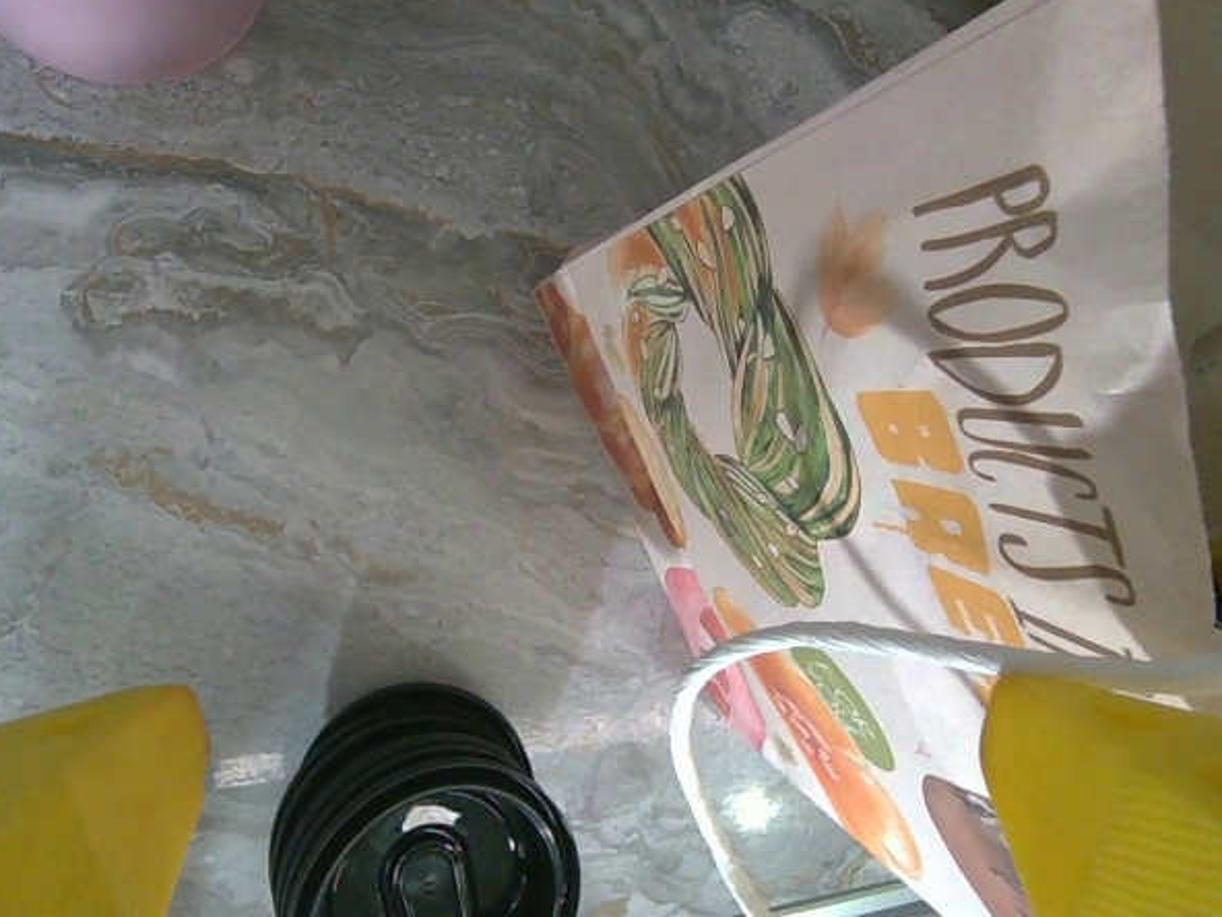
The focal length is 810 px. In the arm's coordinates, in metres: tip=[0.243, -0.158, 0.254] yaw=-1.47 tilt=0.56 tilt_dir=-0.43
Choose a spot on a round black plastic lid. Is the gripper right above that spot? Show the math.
Round black plastic lid: at (413, 812)
Where the gripper would land: (407, 530)
Error right in the image ≈ -0.004 m
Error up in the image ≈ -0.081 m
Image right, in the arm's axes = (cos(yaw), sin(yaw)) = (cos(-1.47), sin(-1.47)) = (0.101, -0.995)
Image up, in the arm's axes = (-sin(yaw), cos(yaw)) = (0.995, 0.101)
Move = error right · image right + error up · image up = -0.004 · (0.101, -0.995) + (-0.081) · (0.995, 0.101) = (-0.081, -0.004) m
Target = tip + move = (0.243, -0.158) + (-0.081, -0.004) = (0.162, -0.162) m
Distance to move = √((-0.081)² + (-0.004)²) = 0.081 m
Lined up (within 0.02 m)? 0.081 ≥ 0.02, so no
